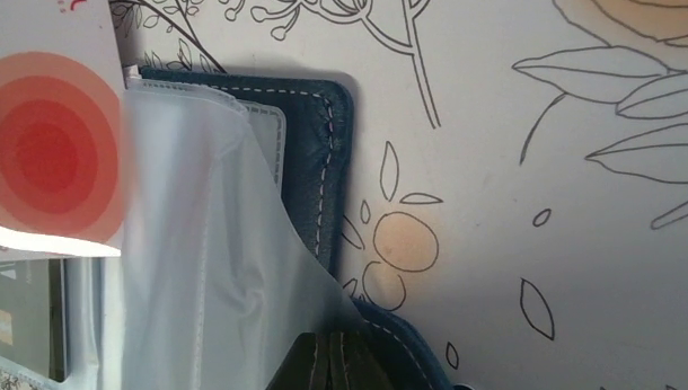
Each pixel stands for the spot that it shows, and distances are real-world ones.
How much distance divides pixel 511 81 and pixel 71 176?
0.107 metres

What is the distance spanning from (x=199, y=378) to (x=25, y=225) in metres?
0.064

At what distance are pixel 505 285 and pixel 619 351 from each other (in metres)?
0.018

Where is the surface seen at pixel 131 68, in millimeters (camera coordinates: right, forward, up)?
(-54, 120, 32)

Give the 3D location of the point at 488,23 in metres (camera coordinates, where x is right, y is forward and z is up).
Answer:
(0.022, 0.075, 0.027)

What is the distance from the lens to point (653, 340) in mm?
70

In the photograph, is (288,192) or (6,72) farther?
(6,72)

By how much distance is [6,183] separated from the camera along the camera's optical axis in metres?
0.126

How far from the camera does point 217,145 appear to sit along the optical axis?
99mm

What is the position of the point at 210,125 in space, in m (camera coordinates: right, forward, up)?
(-0.028, 0.099, 0.014)

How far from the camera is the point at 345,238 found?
0.095 meters

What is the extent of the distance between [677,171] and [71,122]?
0.125 meters

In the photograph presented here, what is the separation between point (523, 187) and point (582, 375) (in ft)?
0.100

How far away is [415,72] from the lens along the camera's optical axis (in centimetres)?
8.2

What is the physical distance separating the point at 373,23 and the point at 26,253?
0.375ft

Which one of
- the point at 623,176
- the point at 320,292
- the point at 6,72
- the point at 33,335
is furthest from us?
the point at 33,335

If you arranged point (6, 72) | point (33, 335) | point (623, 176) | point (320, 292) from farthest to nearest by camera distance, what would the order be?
point (33, 335) → point (6, 72) → point (320, 292) → point (623, 176)

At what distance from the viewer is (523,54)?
0.073 meters

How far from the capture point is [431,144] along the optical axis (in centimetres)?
8.3

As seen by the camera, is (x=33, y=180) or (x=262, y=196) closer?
(x=262, y=196)

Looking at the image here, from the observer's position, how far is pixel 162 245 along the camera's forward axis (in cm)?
11.1

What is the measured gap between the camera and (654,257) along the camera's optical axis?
0.069 meters

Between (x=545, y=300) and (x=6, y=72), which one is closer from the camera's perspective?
(x=545, y=300)
